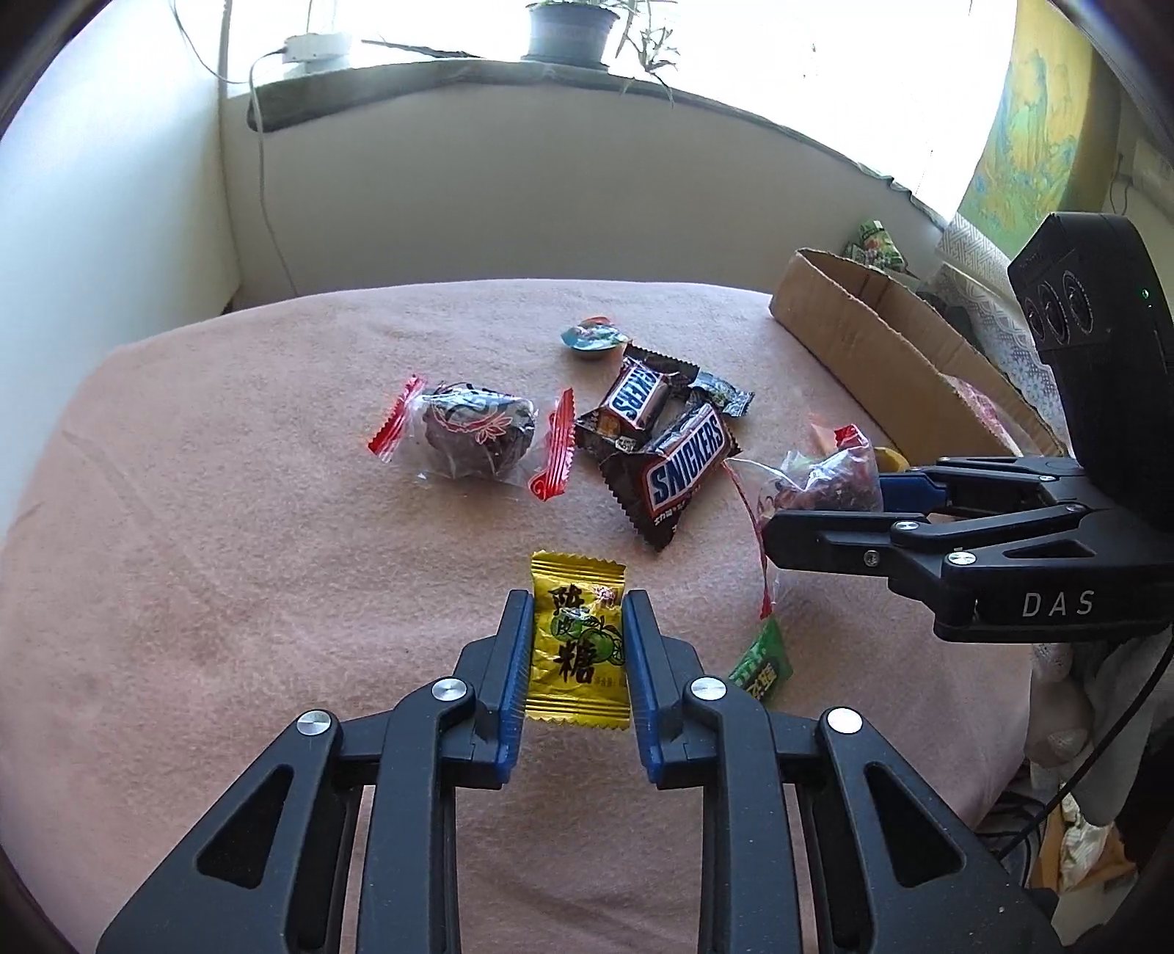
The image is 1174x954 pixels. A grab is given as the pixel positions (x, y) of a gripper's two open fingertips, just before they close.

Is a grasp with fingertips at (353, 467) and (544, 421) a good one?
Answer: No

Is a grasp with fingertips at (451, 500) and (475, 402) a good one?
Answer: Yes

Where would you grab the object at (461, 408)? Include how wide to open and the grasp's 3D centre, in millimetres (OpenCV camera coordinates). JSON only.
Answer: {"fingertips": [[407, 498], [450, 379]], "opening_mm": 74, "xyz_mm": [-63, -24, 185]}

